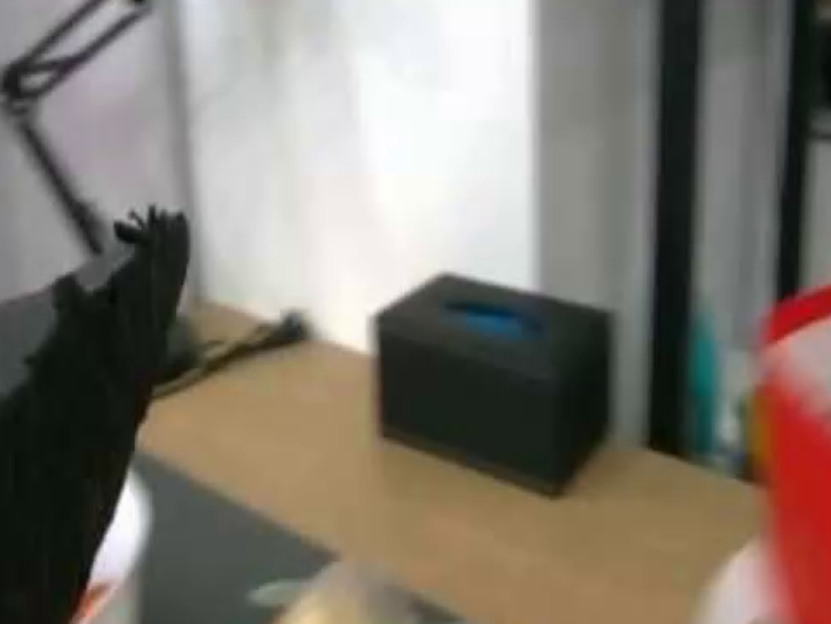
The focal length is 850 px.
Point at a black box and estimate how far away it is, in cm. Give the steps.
Location: (493, 375)
Endpoints: (377, 355), (609, 410)
Apparent span = sqrt((609 - 377)^2 + (410 - 355)^2) = 238 px
True span ≈ 22.3 cm
Depth = focal length * true span / apparent span = 850 * 22.3 / 238 = 79.6 cm
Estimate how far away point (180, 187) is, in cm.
111.2
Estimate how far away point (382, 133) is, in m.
0.923
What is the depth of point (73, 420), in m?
0.092
